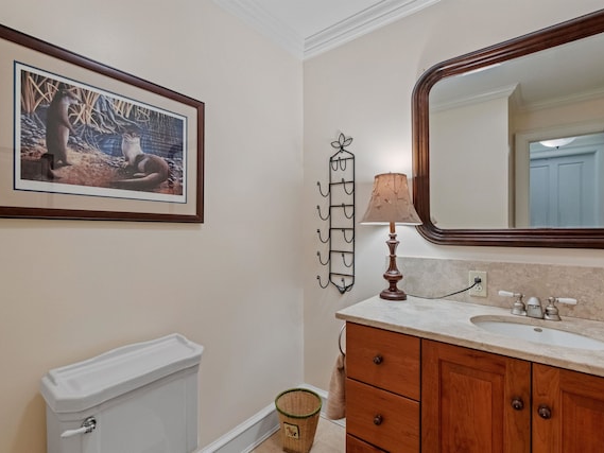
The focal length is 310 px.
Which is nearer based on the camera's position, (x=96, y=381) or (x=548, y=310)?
(x=96, y=381)

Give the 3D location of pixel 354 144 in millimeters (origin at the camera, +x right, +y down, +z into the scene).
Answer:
(327, -521, 2007)

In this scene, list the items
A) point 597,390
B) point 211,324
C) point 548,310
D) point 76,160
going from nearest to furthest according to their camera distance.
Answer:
1. point 597,390
2. point 76,160
3. point 548,310
4. point 211,324

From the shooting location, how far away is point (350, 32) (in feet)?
6.52

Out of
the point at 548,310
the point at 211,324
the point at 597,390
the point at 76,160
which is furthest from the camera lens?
the point at 211,324

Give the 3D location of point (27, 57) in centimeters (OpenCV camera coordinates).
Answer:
(-91, -56, 99)

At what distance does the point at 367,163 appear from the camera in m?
1.95

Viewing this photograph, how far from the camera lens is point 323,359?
7.02 feet

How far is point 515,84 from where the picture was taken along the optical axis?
1.52 m

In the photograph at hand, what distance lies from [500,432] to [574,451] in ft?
0.59

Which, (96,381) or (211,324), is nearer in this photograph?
(96,381)

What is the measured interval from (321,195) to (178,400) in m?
1.45

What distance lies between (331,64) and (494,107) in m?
1.04

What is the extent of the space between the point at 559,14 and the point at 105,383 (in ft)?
7.54

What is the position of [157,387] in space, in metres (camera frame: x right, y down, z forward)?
(-0.53, 0.59, 1.12)

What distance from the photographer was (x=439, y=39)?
1700 millimetres

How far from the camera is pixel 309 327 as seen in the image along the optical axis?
2.21m

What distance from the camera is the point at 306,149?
7.29ft

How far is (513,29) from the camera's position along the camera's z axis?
1.50 meters

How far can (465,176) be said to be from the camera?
1.64 metres

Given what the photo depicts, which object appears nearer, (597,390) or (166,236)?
(597,390)

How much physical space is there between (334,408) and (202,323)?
2.60ft

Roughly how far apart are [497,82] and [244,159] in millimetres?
1342
